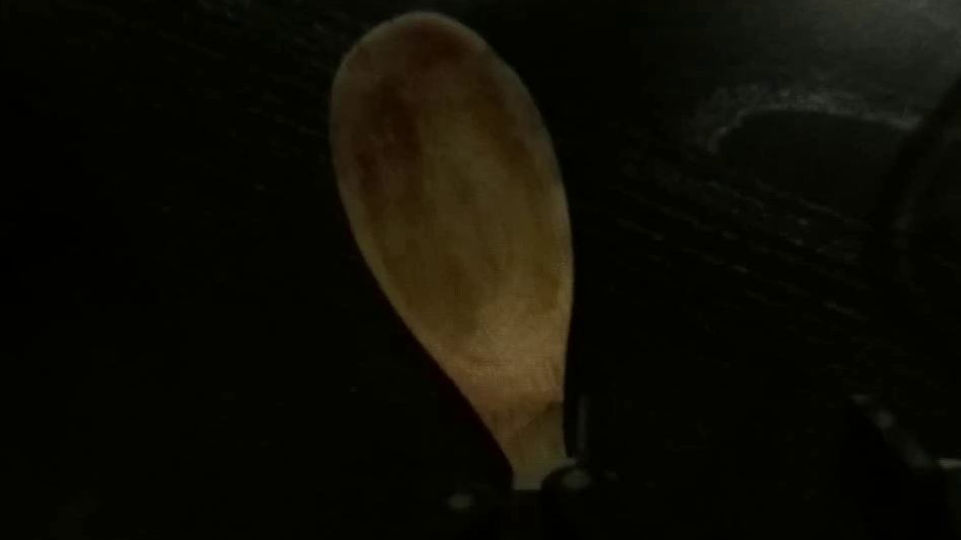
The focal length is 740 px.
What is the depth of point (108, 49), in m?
0.16
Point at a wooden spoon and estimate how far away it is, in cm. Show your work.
Location: (442, 144)
Edges: (379, 283), (567, 217)
Span in pixels = √((567 − 379)² + (283 − 217)²) = 199 px
Real span ≈ 4.6 cm
Depth = focal length × real span ÷ span in pixels = 740 × 4.6 ÷ 199 = 17.1 cm
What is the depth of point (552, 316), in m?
0.17
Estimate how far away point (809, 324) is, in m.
0.19
